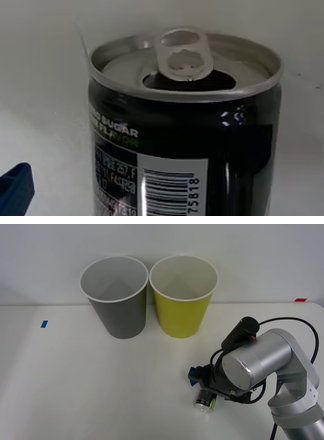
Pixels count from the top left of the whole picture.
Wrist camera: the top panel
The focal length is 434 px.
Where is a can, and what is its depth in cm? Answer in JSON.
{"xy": [189, 210], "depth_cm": 9.9}
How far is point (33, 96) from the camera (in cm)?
15.6
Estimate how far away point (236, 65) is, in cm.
11.9
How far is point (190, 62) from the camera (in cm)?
11.5
